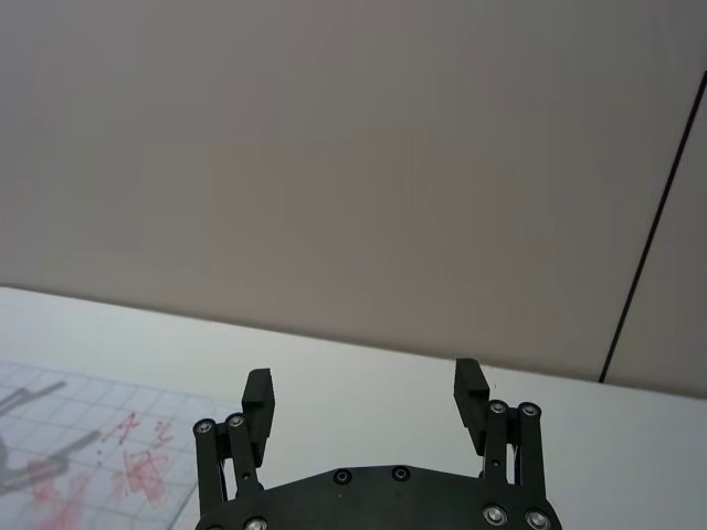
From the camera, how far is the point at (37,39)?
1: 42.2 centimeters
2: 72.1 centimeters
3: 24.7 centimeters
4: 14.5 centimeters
1
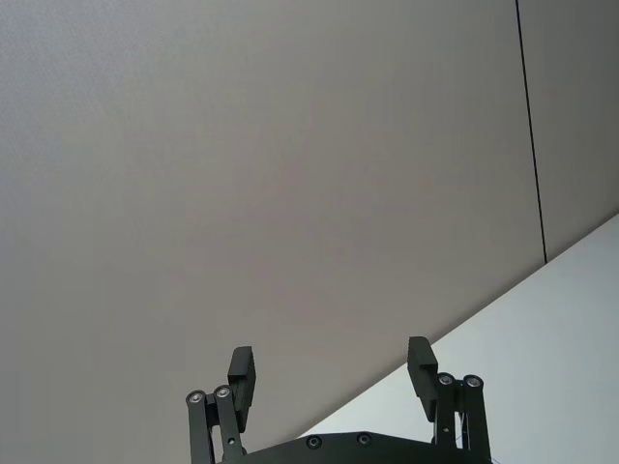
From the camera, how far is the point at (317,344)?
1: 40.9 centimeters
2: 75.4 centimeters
1
